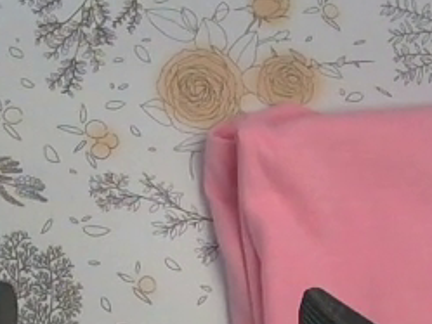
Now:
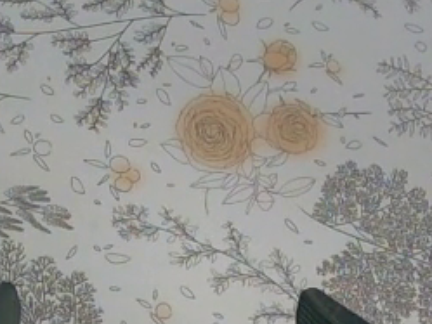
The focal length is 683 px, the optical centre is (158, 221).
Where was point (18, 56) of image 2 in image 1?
out of view
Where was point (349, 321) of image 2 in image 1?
on the gripper
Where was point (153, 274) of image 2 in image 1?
[135, 246]
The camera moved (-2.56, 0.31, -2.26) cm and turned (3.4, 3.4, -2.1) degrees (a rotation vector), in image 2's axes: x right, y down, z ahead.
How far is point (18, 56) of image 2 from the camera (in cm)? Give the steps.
Same point in image 1: out of view, so can't triangulate
Depth by eye: about 32.6 cm
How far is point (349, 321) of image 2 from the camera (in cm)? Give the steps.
Same point in image 1: it moves with the camera, so can't triangulate
Depth by eye: about 11.7 cm
